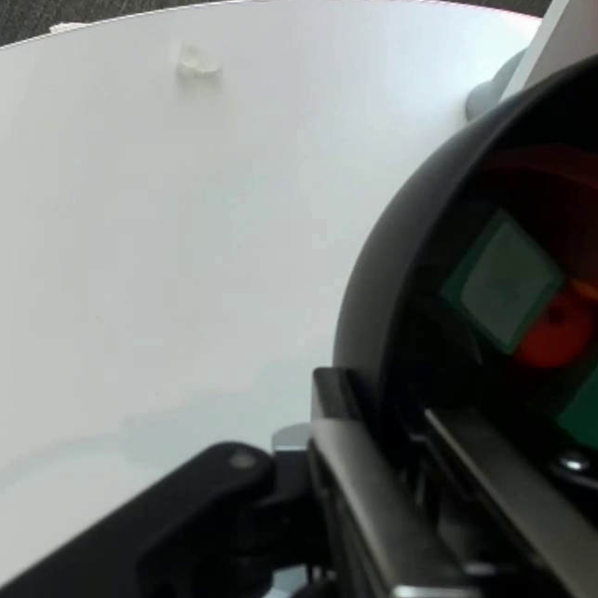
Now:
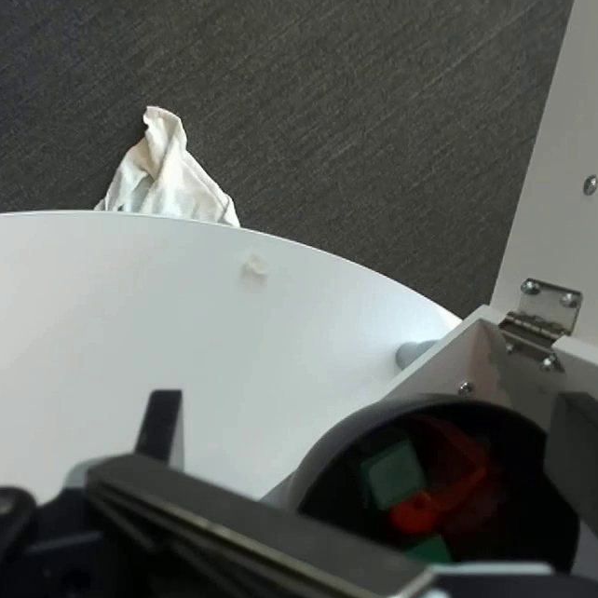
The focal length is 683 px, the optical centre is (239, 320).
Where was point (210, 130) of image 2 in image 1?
hidden
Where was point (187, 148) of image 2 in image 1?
hidden
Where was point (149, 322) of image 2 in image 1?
[75, 218]
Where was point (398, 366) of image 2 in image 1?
[471, 119]
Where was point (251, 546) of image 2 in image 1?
on the gripper
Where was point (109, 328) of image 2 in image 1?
[20, 252]
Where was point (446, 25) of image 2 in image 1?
out of view
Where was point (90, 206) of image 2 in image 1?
hidden
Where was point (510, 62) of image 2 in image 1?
out of view
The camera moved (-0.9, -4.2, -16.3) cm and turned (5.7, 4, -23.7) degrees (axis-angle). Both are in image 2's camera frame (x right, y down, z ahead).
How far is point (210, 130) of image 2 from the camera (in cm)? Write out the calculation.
Same point in image 1: hidden, so can't triangulate
Depth by eye ~ 116.2 cm
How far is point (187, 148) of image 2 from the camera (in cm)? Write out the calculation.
Same point in image 1: hidden, so can't triangulate
Depth by eye ~ 116.0 cm
